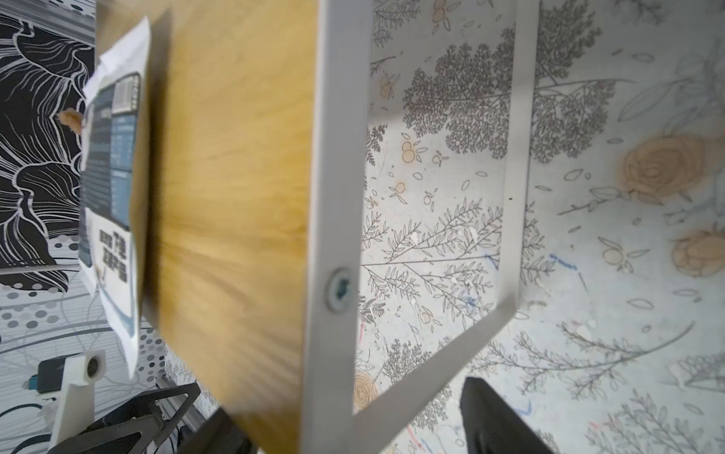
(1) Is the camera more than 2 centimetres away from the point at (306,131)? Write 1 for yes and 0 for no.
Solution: 1
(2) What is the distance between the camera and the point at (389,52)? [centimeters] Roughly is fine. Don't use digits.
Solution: Twenty-four centimetres
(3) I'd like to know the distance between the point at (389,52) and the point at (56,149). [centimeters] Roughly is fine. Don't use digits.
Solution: Seventy-three centimetres
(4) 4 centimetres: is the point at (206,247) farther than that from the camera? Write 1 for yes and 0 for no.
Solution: 1
